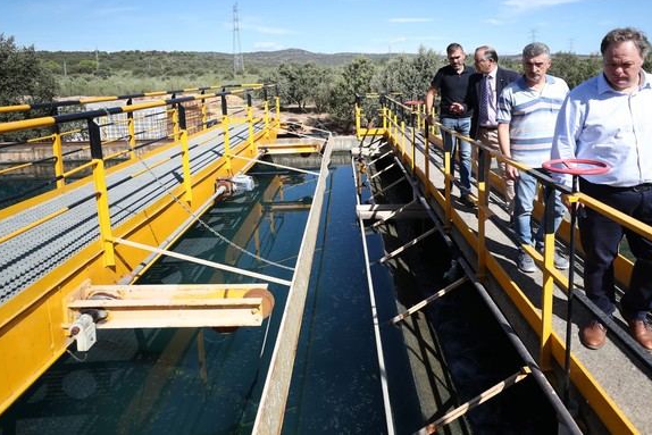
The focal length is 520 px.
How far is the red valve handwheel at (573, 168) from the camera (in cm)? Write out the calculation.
Edge pixels: (543, 167), (610, 167)
Physical size: about 29.9 cm
Size in pixels = 610 - 543 = 67 px
Depth = focal length * physical size / size in pixels = 520 * 29.9 / 67 = 232.1 cm
